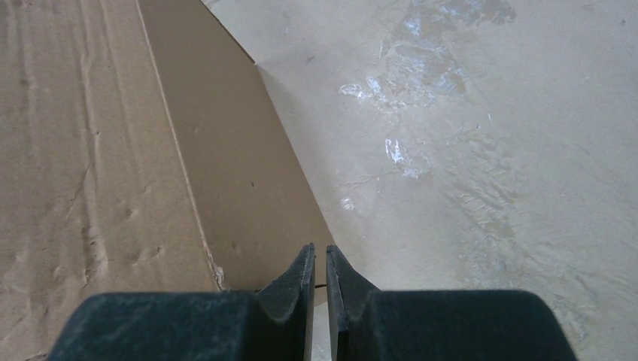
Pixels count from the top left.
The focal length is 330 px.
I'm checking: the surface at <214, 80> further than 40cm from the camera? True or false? False
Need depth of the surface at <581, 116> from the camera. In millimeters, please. Approximately 254mm
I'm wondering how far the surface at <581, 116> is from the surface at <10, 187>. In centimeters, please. Approximately 34.3cm
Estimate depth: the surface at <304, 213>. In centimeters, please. Approximately 24.5cm
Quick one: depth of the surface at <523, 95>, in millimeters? Approximately 271mm
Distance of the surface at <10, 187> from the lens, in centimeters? Approximately 10.6cm
